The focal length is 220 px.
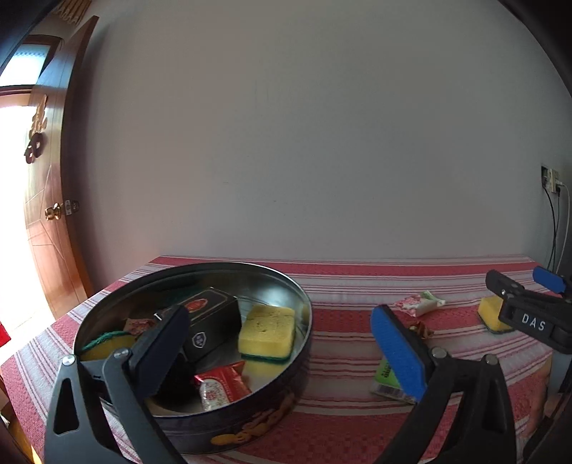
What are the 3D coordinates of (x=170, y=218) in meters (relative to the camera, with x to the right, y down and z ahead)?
(-0.299, -0.069, 0.545)

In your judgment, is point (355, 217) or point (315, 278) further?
point (355, 217)

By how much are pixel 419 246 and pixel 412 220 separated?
66 millimetres

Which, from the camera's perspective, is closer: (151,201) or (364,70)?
(364,70)

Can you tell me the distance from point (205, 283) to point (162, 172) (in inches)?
14.95

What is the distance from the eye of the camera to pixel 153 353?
0.221 ft

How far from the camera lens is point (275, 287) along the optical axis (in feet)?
0.883

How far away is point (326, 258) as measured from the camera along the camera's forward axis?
48.8 centimetres

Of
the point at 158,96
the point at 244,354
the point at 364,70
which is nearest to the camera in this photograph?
the point at 244,354

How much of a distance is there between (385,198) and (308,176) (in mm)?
173

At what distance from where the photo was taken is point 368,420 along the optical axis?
0.408ft

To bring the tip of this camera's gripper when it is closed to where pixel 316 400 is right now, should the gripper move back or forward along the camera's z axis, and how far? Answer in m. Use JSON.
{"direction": "forward", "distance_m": 0.025}

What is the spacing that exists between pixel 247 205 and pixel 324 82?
0.332 metres

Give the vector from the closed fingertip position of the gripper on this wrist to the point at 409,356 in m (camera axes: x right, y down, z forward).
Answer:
(0.050, 0.008, -0.066)

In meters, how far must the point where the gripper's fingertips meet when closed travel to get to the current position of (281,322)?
0.107

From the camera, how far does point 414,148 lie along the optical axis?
1.226 ft

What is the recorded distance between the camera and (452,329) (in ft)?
0.659

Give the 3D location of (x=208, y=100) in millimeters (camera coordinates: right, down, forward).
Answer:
(-173, -349, 428)

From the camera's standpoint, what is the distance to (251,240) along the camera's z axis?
20.32 inches

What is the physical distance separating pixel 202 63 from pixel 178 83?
0.281 ft

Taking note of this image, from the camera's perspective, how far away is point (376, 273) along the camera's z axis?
0.388m

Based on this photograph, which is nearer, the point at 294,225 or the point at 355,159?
the point at 355,159

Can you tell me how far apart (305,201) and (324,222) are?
0.061 meters

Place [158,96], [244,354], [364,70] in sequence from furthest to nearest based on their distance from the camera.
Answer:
[158,96]
[364,70]
[244,354]

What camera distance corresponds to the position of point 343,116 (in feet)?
1.273

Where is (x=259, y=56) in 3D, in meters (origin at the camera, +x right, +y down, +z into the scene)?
(-0.048, -0.438, 0.372)

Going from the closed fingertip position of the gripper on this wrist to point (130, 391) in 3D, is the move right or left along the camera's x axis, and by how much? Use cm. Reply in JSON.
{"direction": "left", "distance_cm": 4.4}
